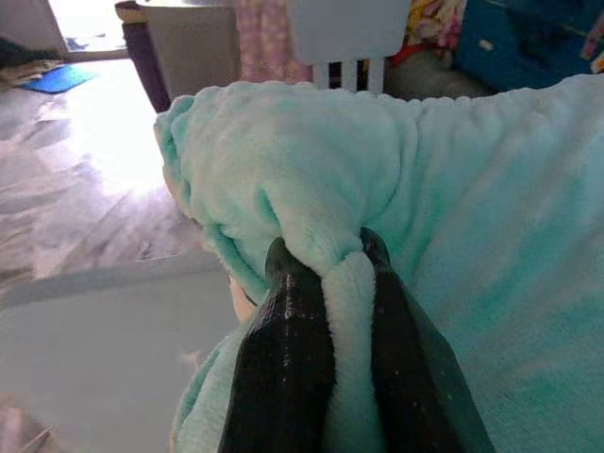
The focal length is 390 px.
1. The surface at (545, 332) or the surface at (481, 22), farther from camera? Return JSON.
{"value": "surface at (481, 22)"}
2. dist the surface at (481, 22) to the surface at (196, 407) (centimeters)? Return JSON.
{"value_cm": 111.8}
3. How much greater is the camera distance to the surface at (441, 191) than to the surface at (242, 357) (centimeters)? Return JSON.
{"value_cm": 5.7}
4. please estimate depth for the surface at (196, 407)
(in centimeters) Return JSON.
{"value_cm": 7.8}
5. How long would a straight line from the surface at (242, 357) to the surface at (384, 100) be (centimeters)? Return JSON.
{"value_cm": 11.3}
6. Which is closer: the surface at (384, 100), the surface at (476, 54)? Return JSON.
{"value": "surface at (384, 100)"}
